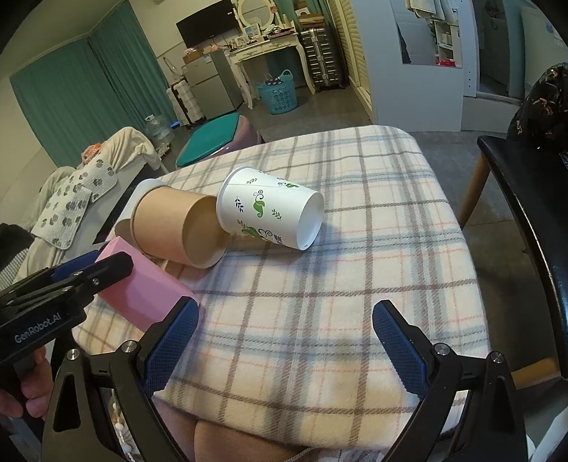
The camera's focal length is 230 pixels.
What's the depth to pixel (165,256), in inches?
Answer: Approximately 7.7 inches.
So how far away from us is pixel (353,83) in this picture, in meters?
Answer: It's roughly 1.752 meters from the lens.
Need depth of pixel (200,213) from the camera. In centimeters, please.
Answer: It's about 20.0 centimeters away.
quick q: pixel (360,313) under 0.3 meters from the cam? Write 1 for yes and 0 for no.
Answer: 1
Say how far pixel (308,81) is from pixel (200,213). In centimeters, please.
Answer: 232.4 centimeters
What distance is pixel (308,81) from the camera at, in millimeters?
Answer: Maybe 1936 millimeters.
